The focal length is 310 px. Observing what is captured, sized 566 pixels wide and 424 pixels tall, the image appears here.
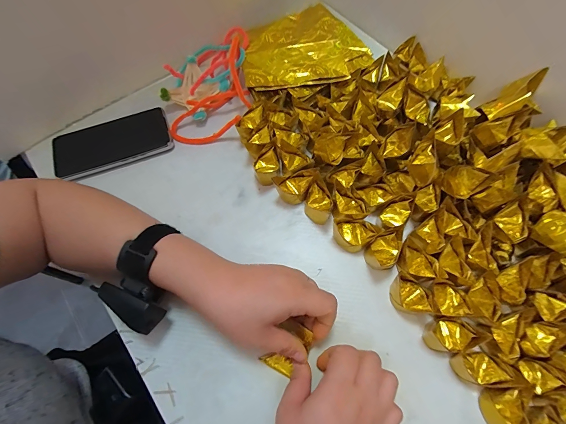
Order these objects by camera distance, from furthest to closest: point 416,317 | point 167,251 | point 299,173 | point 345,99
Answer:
point 345,99
point 299,173
point 416,317
point 167,251

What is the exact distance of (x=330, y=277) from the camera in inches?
14.48

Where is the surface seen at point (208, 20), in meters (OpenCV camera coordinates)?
(-0.130, -0.333, 0.532)

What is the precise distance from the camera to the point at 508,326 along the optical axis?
320mm

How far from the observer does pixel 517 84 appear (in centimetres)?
37.9

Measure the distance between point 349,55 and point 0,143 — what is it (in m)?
0.498

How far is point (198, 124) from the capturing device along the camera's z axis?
465 mm

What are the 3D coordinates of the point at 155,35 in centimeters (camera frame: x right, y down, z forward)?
(-21.1, -29.3, 50.7)

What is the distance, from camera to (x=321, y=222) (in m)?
0.395

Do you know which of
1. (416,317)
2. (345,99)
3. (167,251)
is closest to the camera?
(167,251)

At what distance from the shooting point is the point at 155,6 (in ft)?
1.466

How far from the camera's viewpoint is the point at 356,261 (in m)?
0.374

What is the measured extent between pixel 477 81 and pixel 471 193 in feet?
1.248

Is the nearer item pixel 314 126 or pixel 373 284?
pixel 373 284

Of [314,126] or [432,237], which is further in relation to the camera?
[314,126]

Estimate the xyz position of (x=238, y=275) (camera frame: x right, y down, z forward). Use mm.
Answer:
(-44, 62, 301)

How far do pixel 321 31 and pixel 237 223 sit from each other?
0.332 m

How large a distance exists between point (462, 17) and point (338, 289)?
1.883 feet

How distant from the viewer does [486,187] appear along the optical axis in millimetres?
345

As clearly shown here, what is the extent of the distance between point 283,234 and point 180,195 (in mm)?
150

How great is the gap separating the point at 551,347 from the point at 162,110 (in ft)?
1.832

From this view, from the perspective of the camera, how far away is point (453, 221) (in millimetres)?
373

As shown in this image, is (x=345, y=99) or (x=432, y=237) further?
(x=345, y=99)
